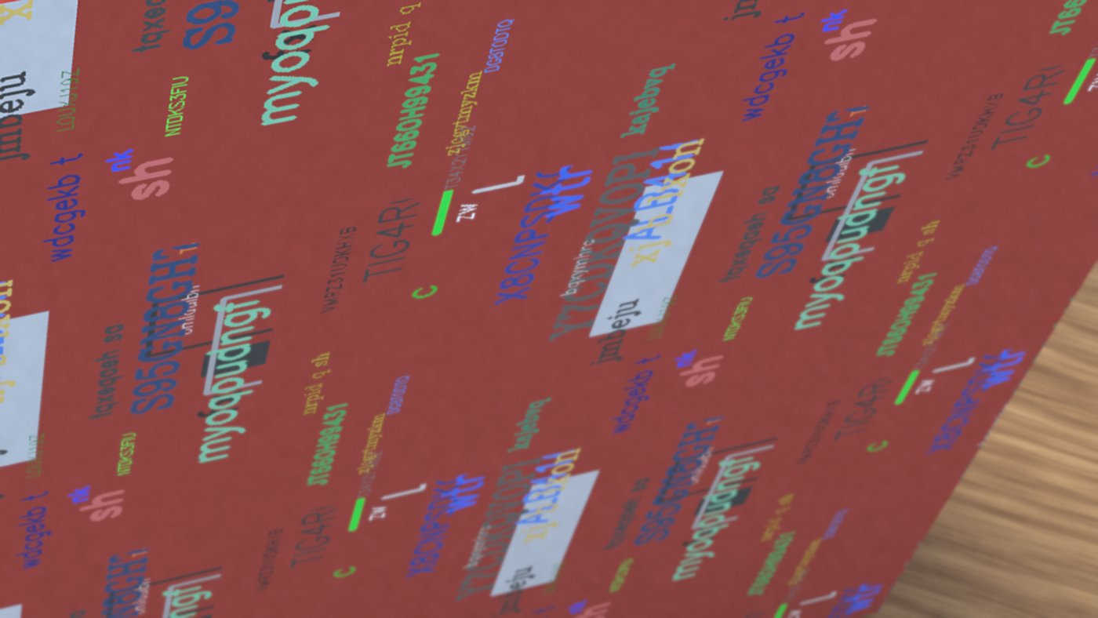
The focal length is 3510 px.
Q: Along the viewing direction, how far away is pixel [1040, 384]?
A: 71.9 cm
Q: Along the viewing direction, how far away is pixel [516, 474]?
A: 56.5 cm
Q: Along the viewing direction, how far away is pixel [131, 70]?
A: 41.6 cm
Q: Along the viewing direction, how far away is pixel [657, 500]?
A: 59.5 cm
Q: Along the viewing direction, how far away is pixel [1055, 267]?
A: 56.1 cm
